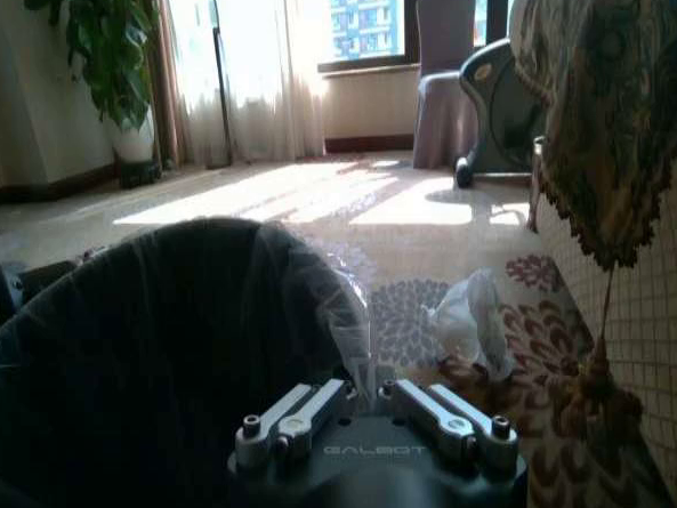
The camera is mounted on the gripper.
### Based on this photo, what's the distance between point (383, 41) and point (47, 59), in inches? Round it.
95

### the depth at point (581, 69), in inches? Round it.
16

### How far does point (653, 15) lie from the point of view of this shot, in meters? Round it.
0.33

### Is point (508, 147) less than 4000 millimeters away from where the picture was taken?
Yes.

